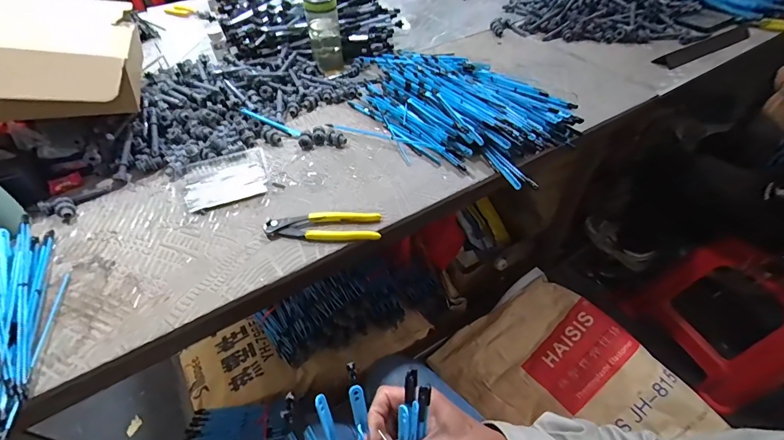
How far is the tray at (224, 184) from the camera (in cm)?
61.4
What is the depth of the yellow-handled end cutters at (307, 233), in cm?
53.5
